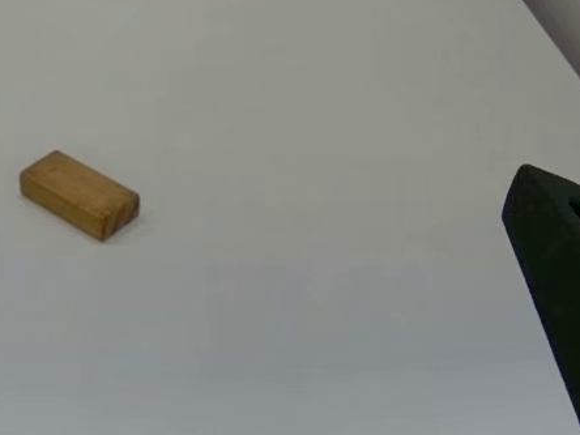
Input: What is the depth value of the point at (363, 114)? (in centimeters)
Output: 52.7 centimeters
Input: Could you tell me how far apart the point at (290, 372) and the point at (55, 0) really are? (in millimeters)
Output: 379 millimeters
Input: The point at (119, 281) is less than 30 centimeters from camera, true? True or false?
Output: False
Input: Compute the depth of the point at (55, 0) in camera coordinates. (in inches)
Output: 23.9 inches
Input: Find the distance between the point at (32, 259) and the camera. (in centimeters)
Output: 38.7 centimeters
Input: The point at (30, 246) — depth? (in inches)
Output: 15.5 inches
